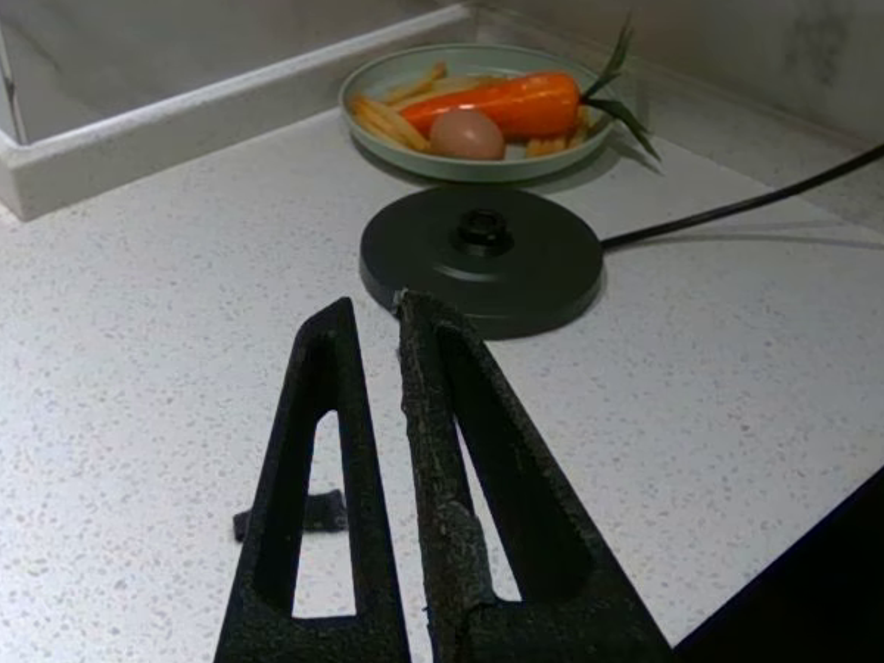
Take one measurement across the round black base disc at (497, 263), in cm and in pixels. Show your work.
Real size: about 13.3 cm
Edge pixels: (362, 258), (602, 267)
Size in the image = sqrt((602 - 362)^2 + (267 - 258)^2) = 240 px
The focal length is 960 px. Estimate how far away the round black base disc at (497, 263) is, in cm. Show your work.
Distance from the camera = focal length * real size / size in the image = 960 * 13.3 / 240 = 53.2 cm
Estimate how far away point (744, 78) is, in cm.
60.3
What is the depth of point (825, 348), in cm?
48.9
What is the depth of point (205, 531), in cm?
41.5
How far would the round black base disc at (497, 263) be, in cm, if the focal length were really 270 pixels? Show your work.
Distance from the camera = focal length * real size / size in the image = 270 * 13.3 / 240 = 15.0 cm
